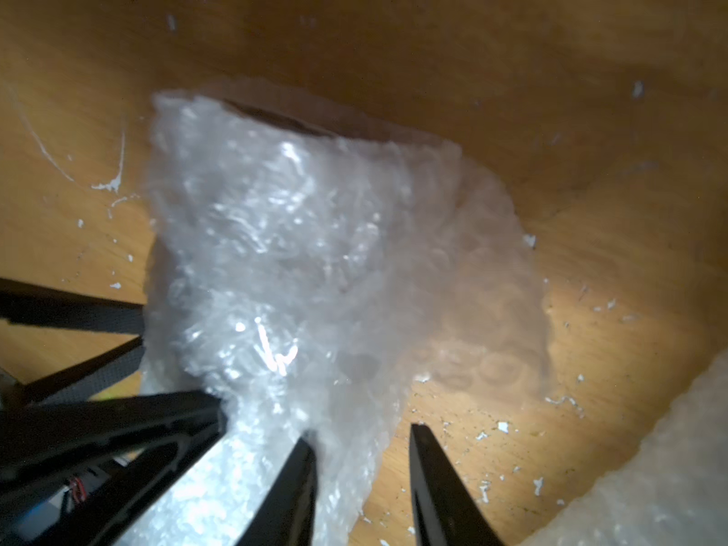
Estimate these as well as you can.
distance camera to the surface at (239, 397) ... 0.09 m
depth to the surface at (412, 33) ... 0.12 m
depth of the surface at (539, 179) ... 0.12 m
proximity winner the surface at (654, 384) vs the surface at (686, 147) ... the surface at (686, 147)
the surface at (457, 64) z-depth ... 0.12 m
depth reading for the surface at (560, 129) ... 0.11 m
